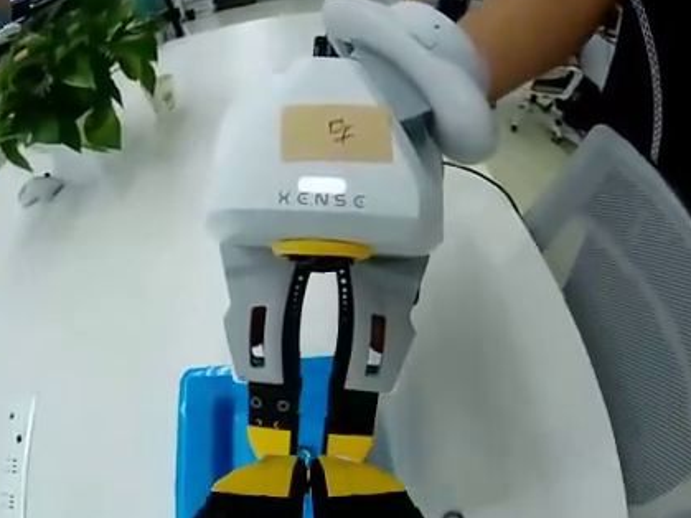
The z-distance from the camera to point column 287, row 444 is 14.1 centimeters.
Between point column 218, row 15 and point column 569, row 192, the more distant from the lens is point column 218, row 15.
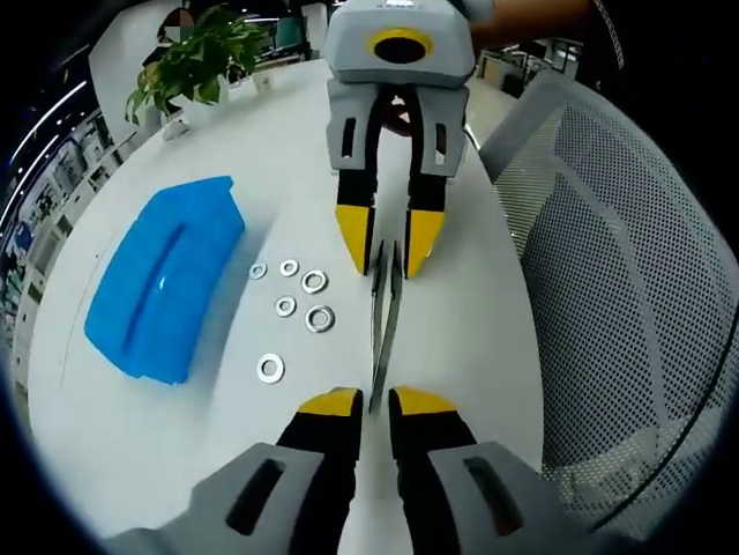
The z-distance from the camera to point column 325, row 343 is 14.4 centimeters.
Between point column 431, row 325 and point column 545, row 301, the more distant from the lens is point column 545, row 301.
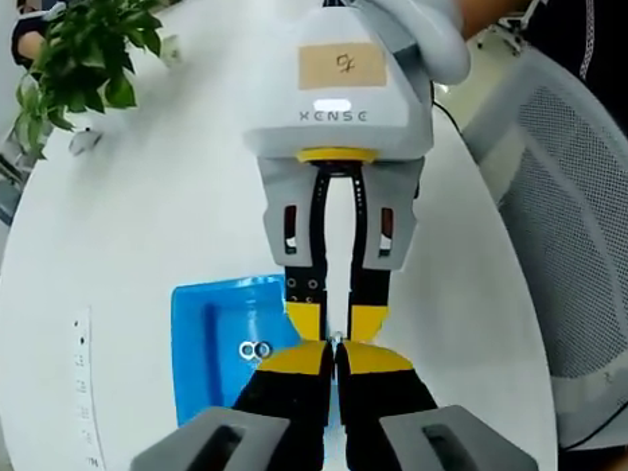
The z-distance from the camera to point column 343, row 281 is 28.2 centimeters.
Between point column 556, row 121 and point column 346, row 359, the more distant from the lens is point column 556, row 121.
